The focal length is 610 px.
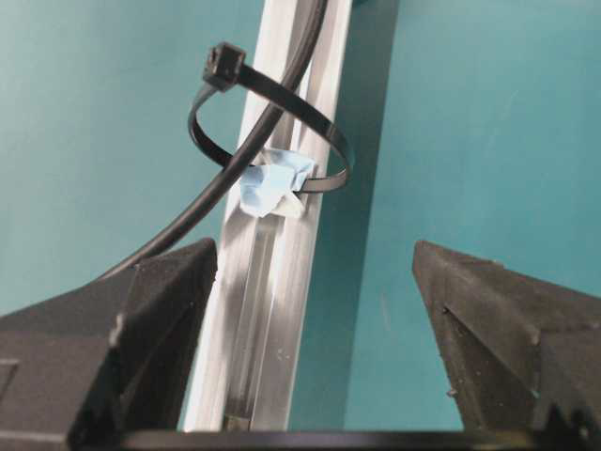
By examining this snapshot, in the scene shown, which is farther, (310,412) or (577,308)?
(310,412)

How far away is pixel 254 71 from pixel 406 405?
0.426 feet

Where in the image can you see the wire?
(201, 207)

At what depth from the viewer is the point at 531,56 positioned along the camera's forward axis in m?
0.241

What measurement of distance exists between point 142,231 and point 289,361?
71 mm

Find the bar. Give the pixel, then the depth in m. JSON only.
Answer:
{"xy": [282, 310], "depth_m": 0.182}

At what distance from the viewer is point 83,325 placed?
8.3cm

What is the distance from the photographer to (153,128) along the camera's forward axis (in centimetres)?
22.0

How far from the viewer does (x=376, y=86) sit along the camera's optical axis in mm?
232

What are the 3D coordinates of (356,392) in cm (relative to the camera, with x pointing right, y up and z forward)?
(2.0, -5.3, 20.4)

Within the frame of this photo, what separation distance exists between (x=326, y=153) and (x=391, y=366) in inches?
2.96

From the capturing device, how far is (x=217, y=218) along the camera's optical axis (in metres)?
0.214

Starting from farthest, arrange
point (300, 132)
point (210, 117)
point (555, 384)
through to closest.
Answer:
point (210, 117) > point (300, 132) > point (555, 384)

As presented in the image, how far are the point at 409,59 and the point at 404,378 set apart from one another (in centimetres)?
12.0

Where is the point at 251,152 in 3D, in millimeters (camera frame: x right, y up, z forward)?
(-12, 22, 161)

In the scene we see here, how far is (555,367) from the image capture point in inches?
3.08

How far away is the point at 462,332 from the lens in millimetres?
122

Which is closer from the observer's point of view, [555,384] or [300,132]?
[555,384]

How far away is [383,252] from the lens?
0.216 metres
